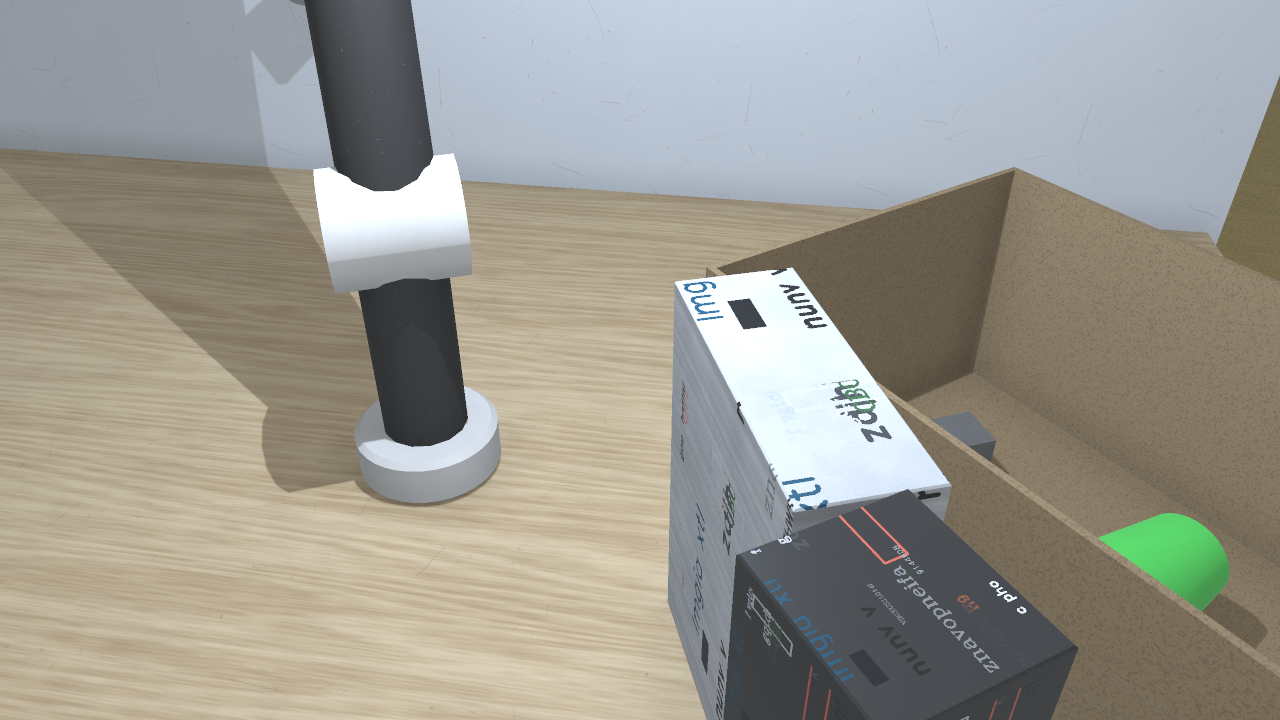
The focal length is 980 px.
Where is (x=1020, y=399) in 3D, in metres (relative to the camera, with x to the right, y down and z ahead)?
(0.283, 0.029, 0.730)

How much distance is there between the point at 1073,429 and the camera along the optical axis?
69.7 centimetres

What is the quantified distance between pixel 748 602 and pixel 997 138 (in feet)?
2.52

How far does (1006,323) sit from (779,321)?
1.184 feet

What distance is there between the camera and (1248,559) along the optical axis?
1.973ft

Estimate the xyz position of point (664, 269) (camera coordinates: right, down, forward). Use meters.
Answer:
(0.023, -0.083, 0.902)

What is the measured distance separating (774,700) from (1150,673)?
0.17 m

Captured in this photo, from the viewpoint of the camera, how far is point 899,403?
45.6 centimetres

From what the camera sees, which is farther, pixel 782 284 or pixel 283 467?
pixel 283 467

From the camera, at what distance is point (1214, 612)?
567 mm

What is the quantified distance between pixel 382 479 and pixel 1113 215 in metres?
0.49

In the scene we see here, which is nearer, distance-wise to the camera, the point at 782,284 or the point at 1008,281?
the point at 782,284

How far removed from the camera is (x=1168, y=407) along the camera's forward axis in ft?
2.06

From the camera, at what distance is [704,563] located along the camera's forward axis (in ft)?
1.54

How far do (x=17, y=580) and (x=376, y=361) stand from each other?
0.25 metres

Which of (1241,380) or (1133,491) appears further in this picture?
(1133,491)

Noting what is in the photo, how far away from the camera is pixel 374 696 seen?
525 mm

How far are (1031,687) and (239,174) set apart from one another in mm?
1017

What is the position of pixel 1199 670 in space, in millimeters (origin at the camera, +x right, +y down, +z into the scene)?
(204, 113, 358)

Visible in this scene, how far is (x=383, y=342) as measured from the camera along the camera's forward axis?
1.959 feet

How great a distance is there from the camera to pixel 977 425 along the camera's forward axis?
65.8cm

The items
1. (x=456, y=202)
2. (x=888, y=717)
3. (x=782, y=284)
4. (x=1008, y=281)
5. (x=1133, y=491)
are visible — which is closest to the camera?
(x=888, y=717)

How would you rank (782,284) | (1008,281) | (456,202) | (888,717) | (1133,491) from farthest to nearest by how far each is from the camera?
1. (1008,281)
2. (1133,491)
3. (456,202)
4. (782,284)
5. (888,717)
